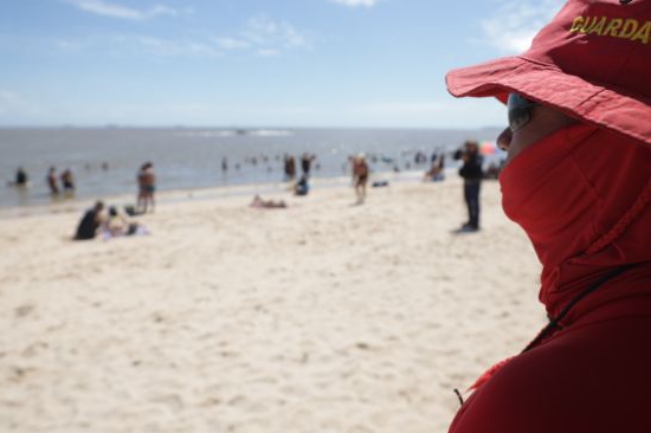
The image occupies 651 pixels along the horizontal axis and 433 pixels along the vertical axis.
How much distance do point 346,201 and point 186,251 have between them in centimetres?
881

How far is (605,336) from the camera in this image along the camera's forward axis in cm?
75

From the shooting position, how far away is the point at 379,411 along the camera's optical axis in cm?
404

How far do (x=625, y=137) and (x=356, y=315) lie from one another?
5.47 meters

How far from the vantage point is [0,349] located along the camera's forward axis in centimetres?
539

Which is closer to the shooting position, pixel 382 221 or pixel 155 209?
pixel 382 221

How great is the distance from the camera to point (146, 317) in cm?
620

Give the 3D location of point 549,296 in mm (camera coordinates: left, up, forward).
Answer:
(-525, -184, 1081)

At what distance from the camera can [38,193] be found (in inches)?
1100

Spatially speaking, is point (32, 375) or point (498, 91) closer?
point (498, 91)

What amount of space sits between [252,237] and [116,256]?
3.20 metres

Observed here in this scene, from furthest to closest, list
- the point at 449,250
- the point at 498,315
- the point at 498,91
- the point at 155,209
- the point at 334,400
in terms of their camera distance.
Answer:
the point at 155,209
the point at 449,250
the point at 498,315
the point at 334,400
the point at 498,91

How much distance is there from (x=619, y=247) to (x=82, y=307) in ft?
23.9

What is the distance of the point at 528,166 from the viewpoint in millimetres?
1117

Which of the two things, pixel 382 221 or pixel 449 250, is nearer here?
pixel 449 250

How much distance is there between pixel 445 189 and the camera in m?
21.0

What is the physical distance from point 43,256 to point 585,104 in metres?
11.9

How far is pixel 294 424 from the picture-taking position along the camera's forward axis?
3894 mm

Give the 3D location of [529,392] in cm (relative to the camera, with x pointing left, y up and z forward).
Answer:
(-32, -28, 74)

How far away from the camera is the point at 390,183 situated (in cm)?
2777

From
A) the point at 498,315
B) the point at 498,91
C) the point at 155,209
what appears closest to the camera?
the point at 498,91

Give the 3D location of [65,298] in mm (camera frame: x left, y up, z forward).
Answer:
(4206, -1316, 7036)

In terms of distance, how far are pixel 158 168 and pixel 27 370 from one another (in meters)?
41.4
